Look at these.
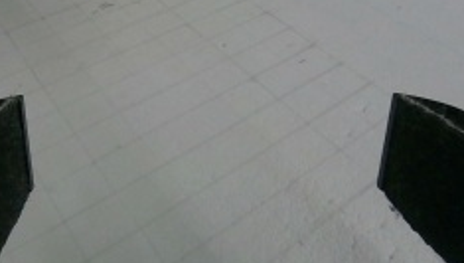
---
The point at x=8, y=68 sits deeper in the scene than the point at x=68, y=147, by thirty millimetres.
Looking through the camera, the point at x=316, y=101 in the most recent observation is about two hundred twenty-three millimetres away.
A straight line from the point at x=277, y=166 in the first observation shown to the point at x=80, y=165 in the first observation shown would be eighty-seven millimetres long.
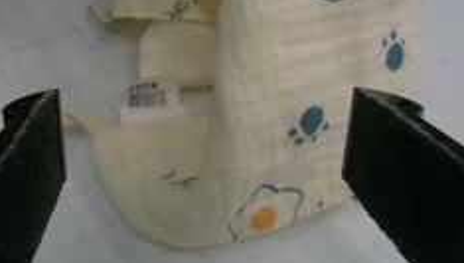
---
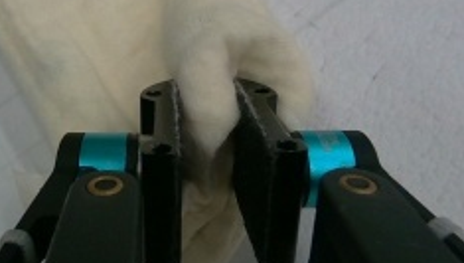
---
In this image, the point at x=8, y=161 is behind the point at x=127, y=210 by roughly fifty-four millimetres.
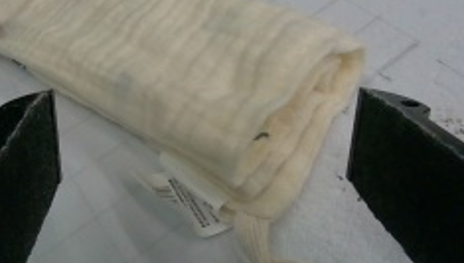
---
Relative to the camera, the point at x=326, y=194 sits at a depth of one hundred forty-nine millimetres.
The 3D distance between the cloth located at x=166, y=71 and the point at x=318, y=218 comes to seventy millimetres.
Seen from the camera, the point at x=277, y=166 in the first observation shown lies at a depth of one hundred ninety-five millimetres.
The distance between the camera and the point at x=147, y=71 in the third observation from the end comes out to two hundred twelve millimetres.
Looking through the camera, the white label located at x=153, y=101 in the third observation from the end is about two hundred two millimetres away.
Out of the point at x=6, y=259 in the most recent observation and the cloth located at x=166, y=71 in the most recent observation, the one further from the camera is the cloth located at x=166, y=71 in the most recent observation.
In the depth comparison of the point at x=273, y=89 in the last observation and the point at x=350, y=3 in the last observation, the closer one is the point at x=273, y=89 in the last observation.
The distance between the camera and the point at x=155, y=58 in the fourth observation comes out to one hundred fifty-six millimetres.
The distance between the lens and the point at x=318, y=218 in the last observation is one hundred forty-five millimetres.
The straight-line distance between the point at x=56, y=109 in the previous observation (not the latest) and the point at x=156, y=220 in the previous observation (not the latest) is fifty-two millimetres.
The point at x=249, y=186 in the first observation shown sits one hundred eighty-seven millimetres from the camera.
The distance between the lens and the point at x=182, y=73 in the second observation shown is two hundred eleven millimetres.
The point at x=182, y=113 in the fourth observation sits one hundred forty-one millimetres from the camera.
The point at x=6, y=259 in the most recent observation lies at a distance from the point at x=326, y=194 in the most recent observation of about one hundred three millimetres.
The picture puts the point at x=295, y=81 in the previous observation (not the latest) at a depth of one hundred eleven millimetres.
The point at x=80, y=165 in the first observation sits one hundred eighty-four millimetres from the camera.
